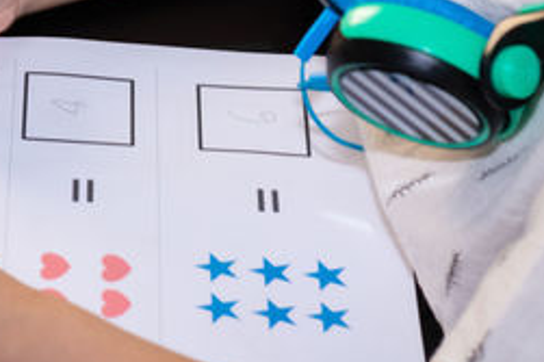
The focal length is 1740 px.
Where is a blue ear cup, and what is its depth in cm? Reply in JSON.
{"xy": [417, 68], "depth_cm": 59.5}
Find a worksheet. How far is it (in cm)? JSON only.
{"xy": [55, 191], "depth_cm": 68.9}
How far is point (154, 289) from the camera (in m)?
0.67
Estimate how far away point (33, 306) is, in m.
0.65
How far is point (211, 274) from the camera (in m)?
0.67
